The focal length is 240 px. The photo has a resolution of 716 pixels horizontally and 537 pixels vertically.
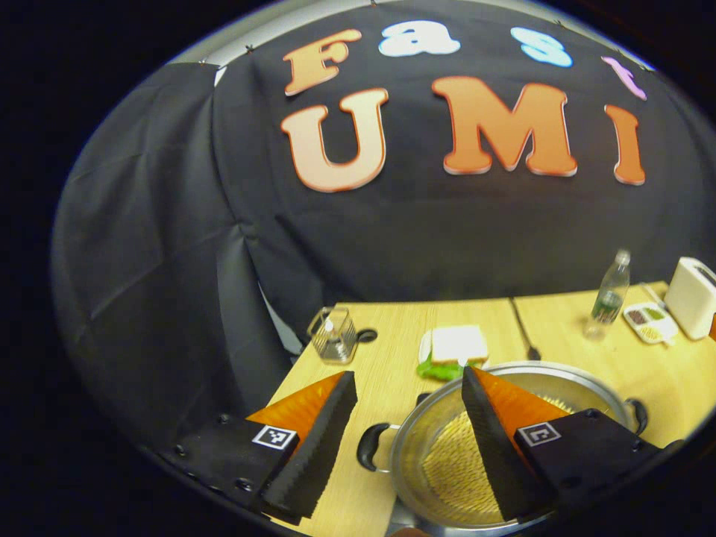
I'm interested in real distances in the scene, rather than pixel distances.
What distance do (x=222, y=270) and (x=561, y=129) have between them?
105.3 centimetres

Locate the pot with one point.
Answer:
(583,391)

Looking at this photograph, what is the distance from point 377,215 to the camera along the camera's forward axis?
0.572 metres

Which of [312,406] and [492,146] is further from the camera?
[492,146]

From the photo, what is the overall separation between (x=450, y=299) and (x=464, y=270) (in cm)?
12.0

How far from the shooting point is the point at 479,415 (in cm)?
7.9

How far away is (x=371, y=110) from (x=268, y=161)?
0.331 meters

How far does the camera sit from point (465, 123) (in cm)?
37.3

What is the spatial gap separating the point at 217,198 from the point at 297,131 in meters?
0.392

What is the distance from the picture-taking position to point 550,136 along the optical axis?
0.998 feet

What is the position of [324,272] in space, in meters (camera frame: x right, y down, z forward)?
(-0.106, 0.014, 0.751)

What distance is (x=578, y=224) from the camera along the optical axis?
0.359m

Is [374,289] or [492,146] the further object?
[374,289]

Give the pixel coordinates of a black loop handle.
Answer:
[372, 446]

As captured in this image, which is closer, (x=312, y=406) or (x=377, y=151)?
(x=312, y=406)

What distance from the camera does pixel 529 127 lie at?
0.317 metres

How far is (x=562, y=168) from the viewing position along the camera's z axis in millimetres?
329

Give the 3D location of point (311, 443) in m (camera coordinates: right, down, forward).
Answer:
(-0.021, 0.072, 0.064)

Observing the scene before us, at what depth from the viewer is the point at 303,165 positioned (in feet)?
1.859
